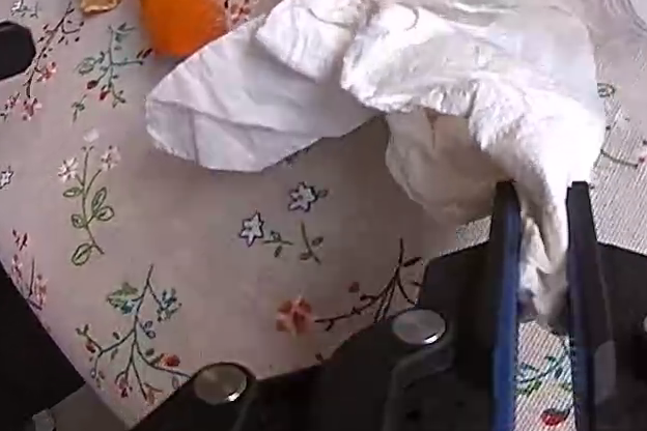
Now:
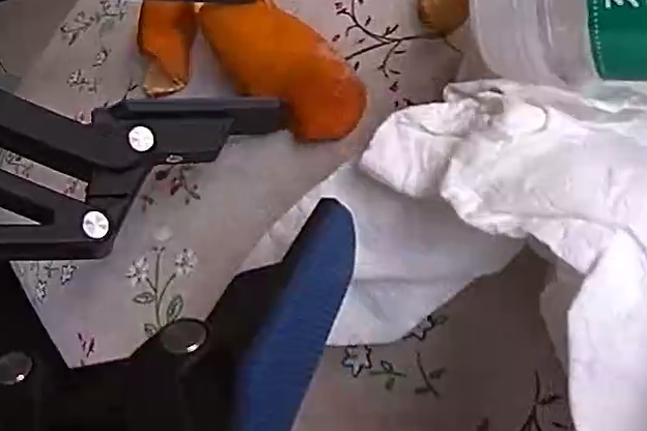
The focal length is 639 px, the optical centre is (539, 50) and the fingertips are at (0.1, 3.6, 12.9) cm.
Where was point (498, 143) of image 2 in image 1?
[378, 38]
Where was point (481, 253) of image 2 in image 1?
[349, 123]
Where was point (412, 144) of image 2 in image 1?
[300, 25]
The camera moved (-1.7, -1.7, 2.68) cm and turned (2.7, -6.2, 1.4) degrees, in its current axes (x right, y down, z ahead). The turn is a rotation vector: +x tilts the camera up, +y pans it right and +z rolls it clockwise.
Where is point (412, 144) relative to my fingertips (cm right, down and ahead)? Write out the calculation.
In image 1: (300, 25)
Lens distortion: small
With the camera's turn undone = (300, 25) rotated by (-2.7, 6.2, -1.4) degrees = (376, 60)
Parallax in y = 60 − 144 = -84 px
Pixels from centre = 60 − 50 = 10 px
Depth = (focal length × move down − pixels from centre × move ahead) ÷ parallax = (639 × (-1.7) − 10 × 2.68) ÷ (-84) = (-1086.3 − 26.8) ÷ (-84) = -1113.1 ÷ (-84) = 13.3 cm
Right of the camera = (x − centre x) × depth ÷ focal length = (412 − 539) × 13.3 ÷ 639 = -2.6 cm
Down from the camera = (y − centre y) × depth ÷ focal length = (144 − 50) × 13.3 ÷ 639 = 2.0 cm
Offset = (right, down, depth) − fingertips = (-2.6, 2.0, 13.3) − (0.1, 3.6, 12.9) = (-2.7, -1.6, 0.4) cm
Would the fingertips close on that exact spot? maybe
